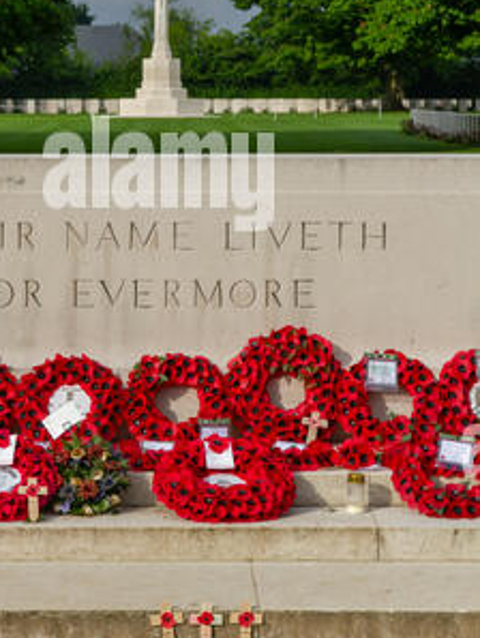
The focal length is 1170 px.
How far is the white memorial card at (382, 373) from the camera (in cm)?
787.5
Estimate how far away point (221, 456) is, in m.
7.125
